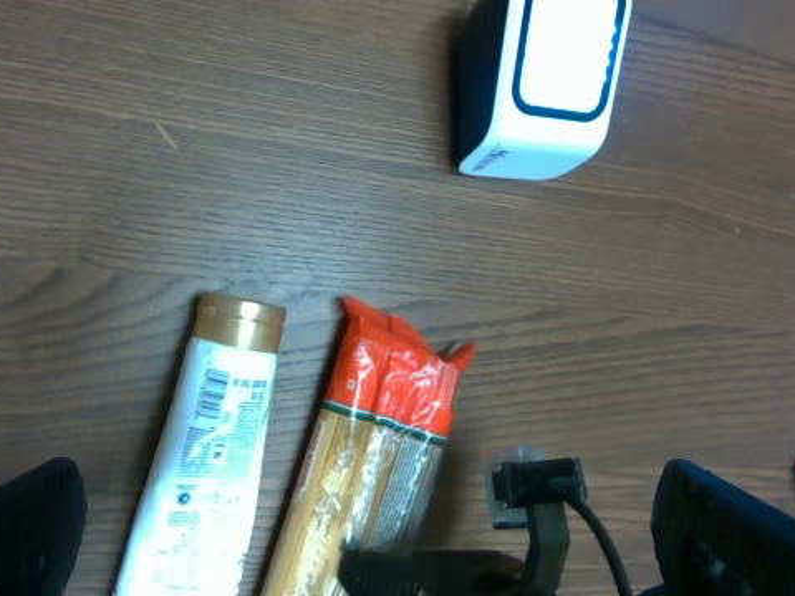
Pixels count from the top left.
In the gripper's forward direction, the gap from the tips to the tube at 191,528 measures 13.1 cm.
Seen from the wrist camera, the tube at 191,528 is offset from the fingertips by 9.0 cm to the left.
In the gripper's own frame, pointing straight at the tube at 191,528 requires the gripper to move down.
